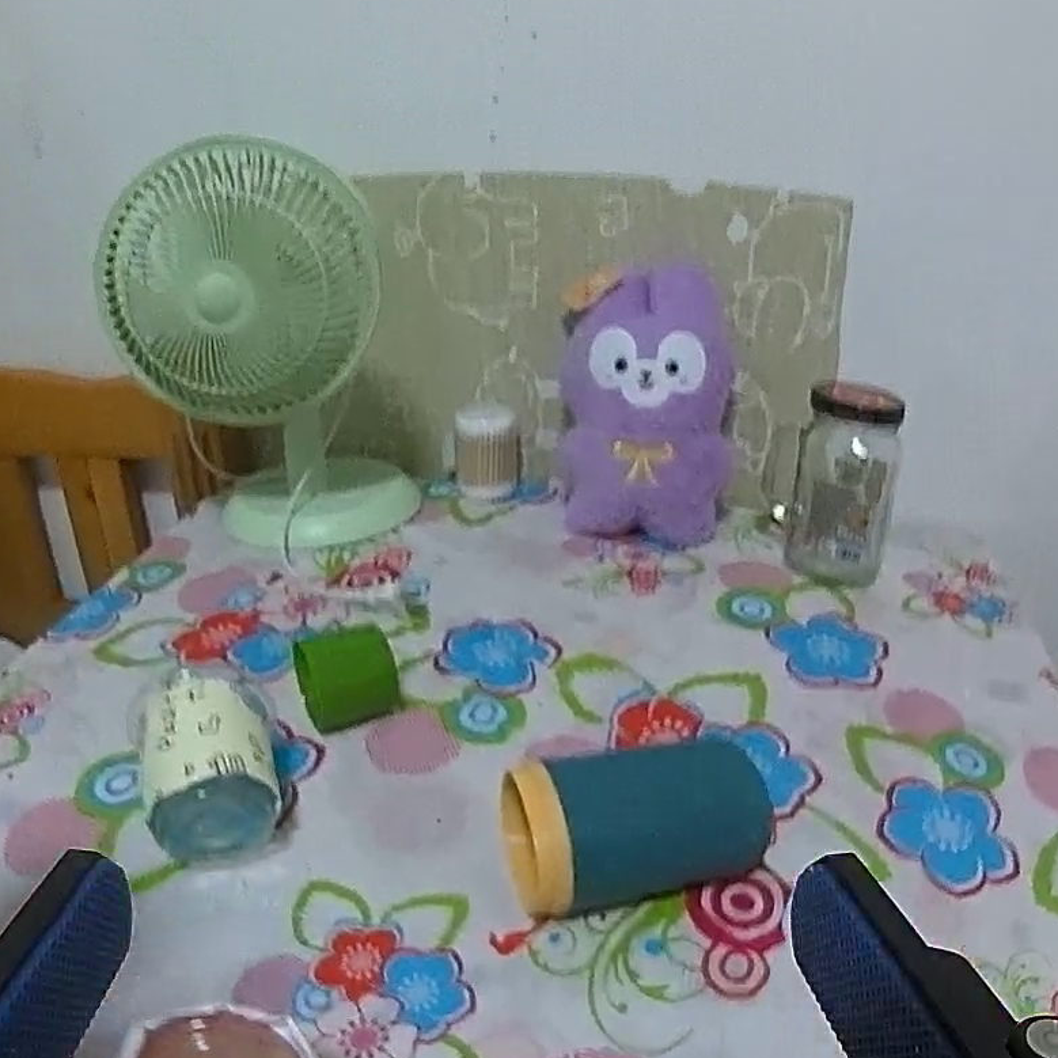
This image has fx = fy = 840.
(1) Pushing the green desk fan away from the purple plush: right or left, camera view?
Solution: Left
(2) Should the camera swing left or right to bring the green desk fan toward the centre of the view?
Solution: Left
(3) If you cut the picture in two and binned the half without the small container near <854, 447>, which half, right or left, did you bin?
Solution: Left
